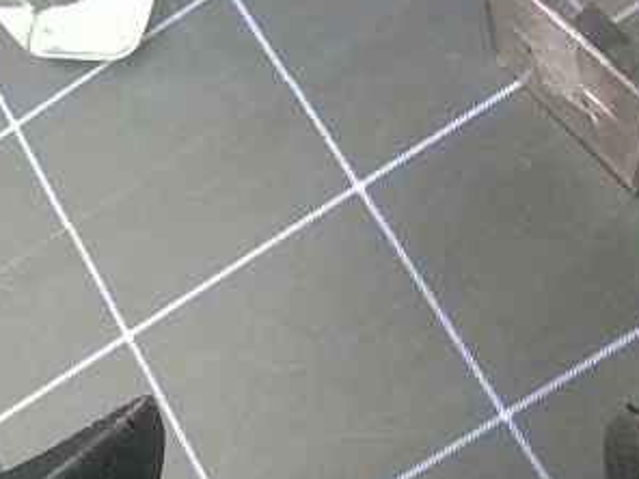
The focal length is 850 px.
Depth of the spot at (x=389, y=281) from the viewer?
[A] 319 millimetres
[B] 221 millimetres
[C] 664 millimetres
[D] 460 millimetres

A

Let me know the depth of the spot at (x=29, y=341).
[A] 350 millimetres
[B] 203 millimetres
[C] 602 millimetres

A

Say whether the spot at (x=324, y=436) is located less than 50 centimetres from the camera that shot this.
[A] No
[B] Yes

B

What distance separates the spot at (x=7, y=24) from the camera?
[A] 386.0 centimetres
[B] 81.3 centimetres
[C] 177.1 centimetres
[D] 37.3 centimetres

D

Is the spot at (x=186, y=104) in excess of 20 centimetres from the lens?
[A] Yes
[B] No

A

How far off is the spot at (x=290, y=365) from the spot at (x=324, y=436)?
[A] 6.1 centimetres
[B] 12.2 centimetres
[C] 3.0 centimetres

C

